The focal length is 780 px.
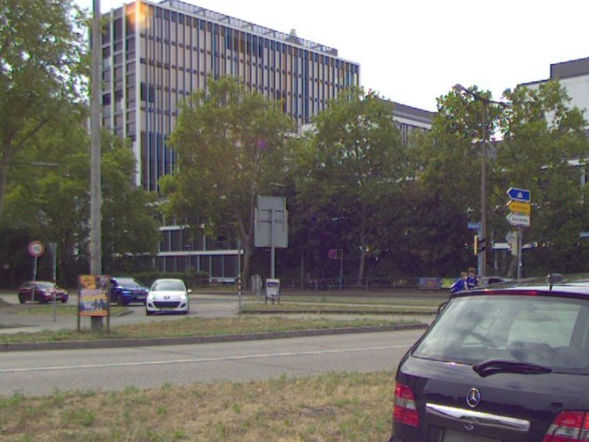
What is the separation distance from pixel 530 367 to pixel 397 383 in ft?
3.03

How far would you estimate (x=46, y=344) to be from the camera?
15.5m

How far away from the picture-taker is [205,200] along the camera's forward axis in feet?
214

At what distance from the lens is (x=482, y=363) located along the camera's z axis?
12.1ft

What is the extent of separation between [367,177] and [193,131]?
51.7ft

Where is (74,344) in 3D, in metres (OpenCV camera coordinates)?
(-4.25, 2.32, 15.52)

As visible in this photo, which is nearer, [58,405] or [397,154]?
[58,405]

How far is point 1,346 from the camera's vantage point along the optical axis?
15.0 meters

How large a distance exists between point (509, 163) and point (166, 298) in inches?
897

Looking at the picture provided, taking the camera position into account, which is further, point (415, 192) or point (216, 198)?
point (216, 198)

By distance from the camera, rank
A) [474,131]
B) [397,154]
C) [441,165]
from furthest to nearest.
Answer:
[397,154] → [474,131] → [441,165]

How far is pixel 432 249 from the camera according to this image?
52088mm

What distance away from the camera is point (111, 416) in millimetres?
6539

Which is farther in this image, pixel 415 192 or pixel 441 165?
pixel 415 192

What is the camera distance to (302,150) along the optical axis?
57215mm

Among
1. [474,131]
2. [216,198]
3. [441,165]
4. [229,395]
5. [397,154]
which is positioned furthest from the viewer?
[216,198]

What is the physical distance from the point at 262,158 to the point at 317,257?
28.2ft

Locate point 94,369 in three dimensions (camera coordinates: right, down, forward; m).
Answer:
(-2.63, 1.90, 10.49)

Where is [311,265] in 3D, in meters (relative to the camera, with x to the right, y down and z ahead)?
(1.41, 3.35, 60.96)

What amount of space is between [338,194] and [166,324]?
43.1 meters

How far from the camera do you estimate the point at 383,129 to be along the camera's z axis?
55438 mm

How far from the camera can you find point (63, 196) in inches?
2917

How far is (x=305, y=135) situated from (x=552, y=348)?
56.6 meters
